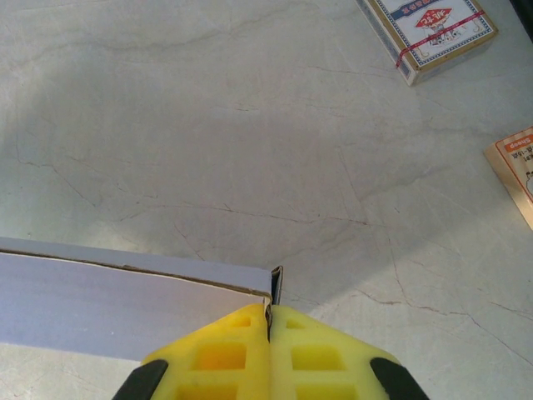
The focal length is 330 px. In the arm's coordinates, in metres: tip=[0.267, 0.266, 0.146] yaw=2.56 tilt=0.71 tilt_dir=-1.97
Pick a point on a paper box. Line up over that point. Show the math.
Paper box: at (101, 302)
Where the gripper would land: (297, 298)
Error right in the picture ≈ -0.055 m
Error up in the picture ≈ 0.006 m
Picture right, in the arm's axes = (cos(yaw), sin(yaw)) = (cos(2.56), sin(2.56)) = (-0.836, 0.549)
Picture up, in the arm's axes = (-sin(yaw), cos(yaw)) = (-0.549, -0.836)
Move = error right * picture right + error up * picture up = -0.055 * (-0.836, 0.549) + 0.006 * (-0.549, -0.836) = (0.043, -0.035) m
Goal = tip + move = (0.267, 0.266) + (0.043, -0.035) = (0.310, 0.231) m
Length of the move = sqrt(0.043^2 + (-0.035)^2) = 0.055 m
Already lined up (within 0.02 m)? 0.055 >= 0.02, so no
